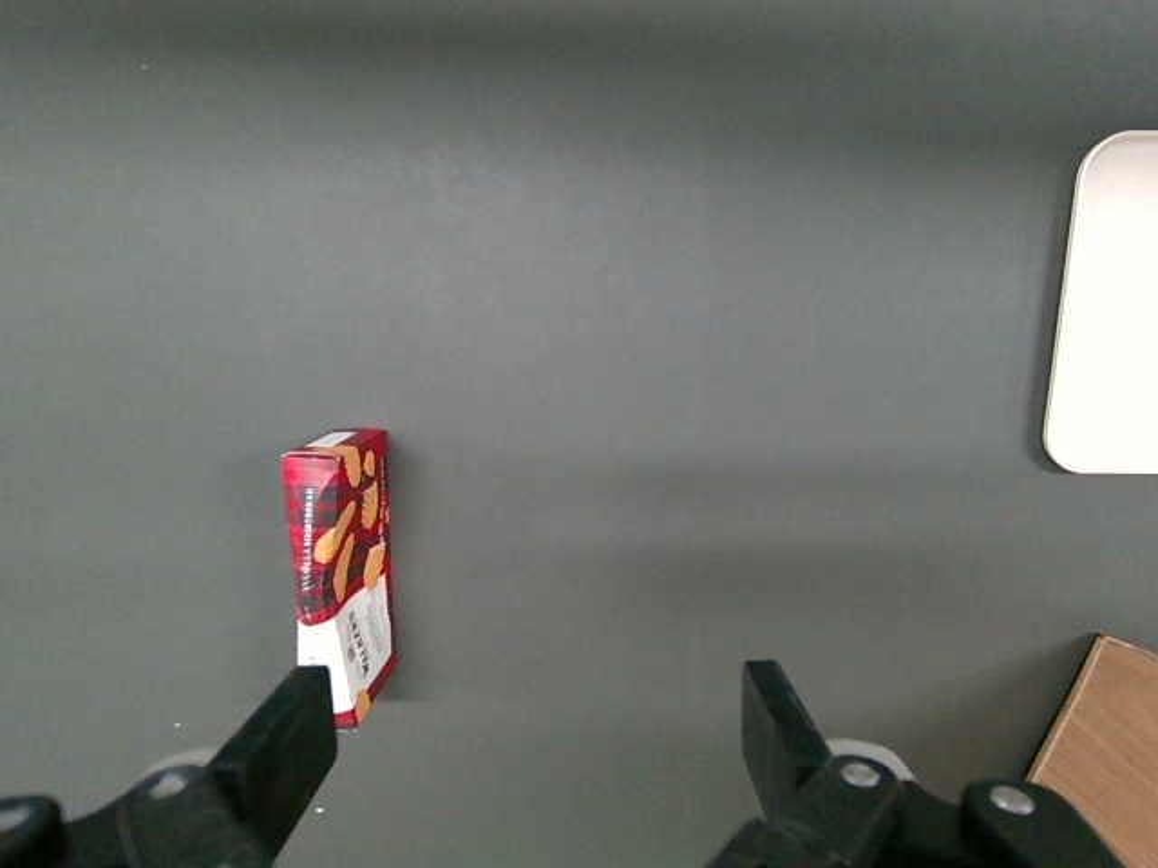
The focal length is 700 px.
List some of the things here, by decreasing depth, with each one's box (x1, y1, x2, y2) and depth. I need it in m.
white tray: [1044, 132, 1158, 474]; 0.546 m
brown wooden block: [1028, 637, 1158, 868]; 0.537 m
red cookie box: [282, 429, 394, 729]; 0.456 m

